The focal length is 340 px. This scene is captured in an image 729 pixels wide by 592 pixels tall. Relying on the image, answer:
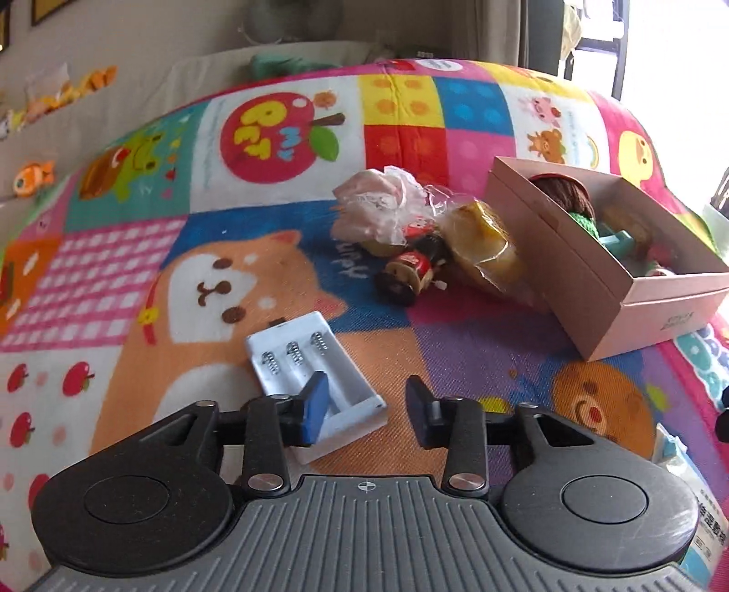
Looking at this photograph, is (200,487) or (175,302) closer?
(200,487)

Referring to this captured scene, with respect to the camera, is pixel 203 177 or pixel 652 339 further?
pixel 203 177

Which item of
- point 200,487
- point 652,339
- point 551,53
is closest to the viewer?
point 200,487

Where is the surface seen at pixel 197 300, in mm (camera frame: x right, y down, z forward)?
(-122, 0, 227)

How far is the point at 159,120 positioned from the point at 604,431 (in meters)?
0.57

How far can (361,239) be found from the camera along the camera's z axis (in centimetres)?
25.0

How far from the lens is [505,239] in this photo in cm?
20.7

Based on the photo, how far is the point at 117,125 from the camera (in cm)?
78.5

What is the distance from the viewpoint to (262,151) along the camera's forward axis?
343 mm

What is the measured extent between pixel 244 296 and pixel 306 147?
20.6cm

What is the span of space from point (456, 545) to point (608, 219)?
39.2cm

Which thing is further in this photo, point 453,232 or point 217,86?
point 217,86

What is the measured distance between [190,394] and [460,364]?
0.511ft

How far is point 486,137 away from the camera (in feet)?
1.22

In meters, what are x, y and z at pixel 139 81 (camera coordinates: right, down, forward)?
(-0.722, -0.701, 0.732)

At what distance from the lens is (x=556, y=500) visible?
5.0 centimetres

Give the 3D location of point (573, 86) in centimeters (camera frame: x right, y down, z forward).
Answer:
(35.8, -36.9, 41.6)

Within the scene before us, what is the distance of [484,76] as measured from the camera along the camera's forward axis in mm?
392

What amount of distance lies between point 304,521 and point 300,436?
0.150ft

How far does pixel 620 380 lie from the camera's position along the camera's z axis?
0.574ft

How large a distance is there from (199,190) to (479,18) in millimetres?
782

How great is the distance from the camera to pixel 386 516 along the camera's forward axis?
5.0 cm

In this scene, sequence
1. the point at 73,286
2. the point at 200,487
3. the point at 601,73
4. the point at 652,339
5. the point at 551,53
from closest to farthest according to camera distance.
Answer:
1. the point at 200,487
2. the point at 652,339
3. the point at 73,286
4. the point at 551,53
5. the point at 601,73
